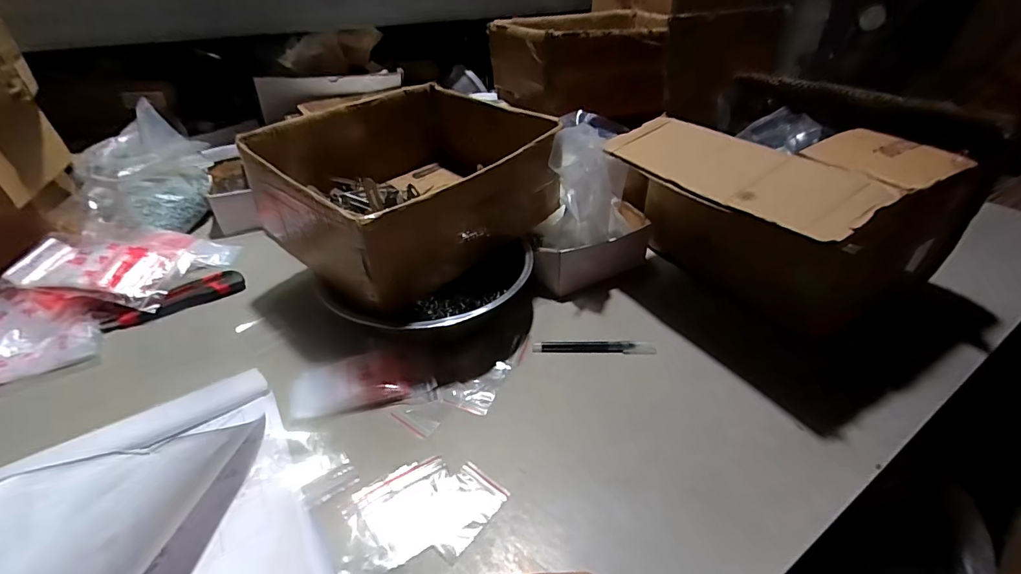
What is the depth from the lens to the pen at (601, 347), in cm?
51.6
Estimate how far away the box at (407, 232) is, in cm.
55.5
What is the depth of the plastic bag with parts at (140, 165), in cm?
70.8
